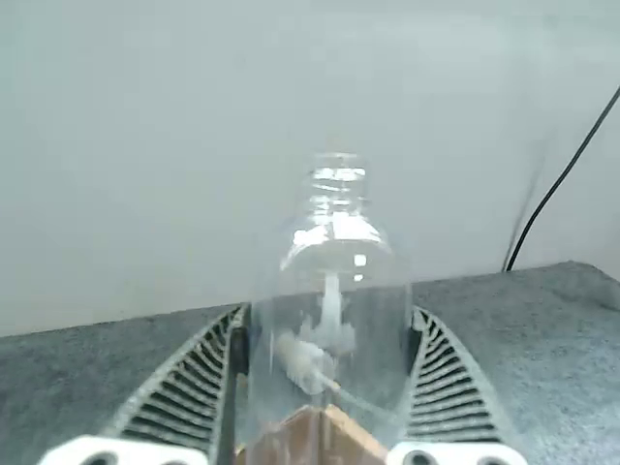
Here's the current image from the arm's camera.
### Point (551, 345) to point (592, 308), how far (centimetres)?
7.6 centimetres

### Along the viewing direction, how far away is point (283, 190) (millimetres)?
296 millimetres

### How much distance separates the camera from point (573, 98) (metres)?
0.349 metres

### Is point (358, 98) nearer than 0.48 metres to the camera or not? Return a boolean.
true

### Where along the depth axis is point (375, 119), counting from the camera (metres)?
0.300 metres

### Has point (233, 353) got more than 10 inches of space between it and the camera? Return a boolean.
false

